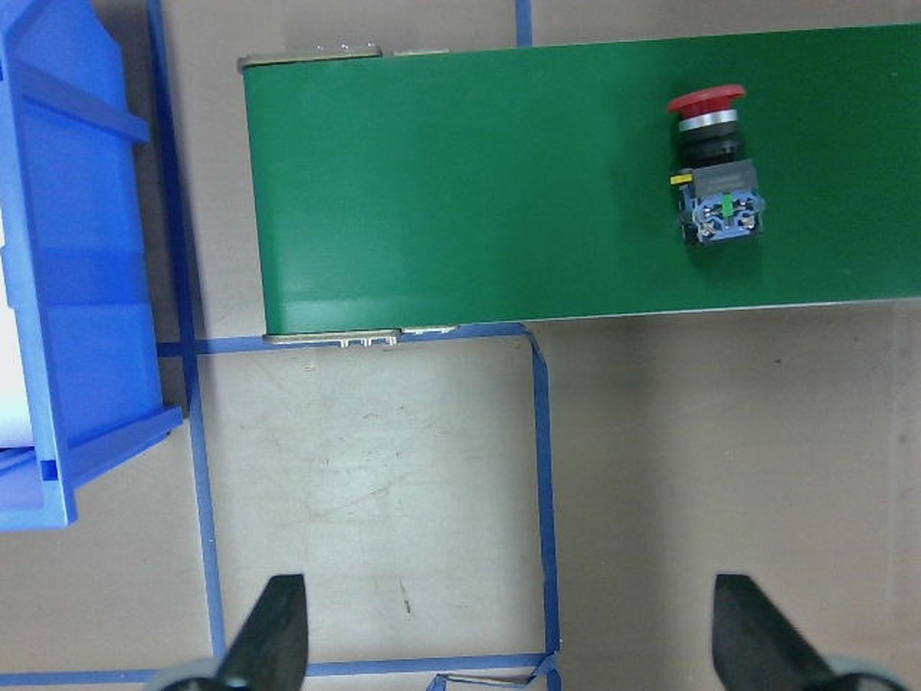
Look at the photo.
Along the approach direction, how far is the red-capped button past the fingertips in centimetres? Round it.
About 22 cm
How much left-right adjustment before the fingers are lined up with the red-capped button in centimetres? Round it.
12 cm right
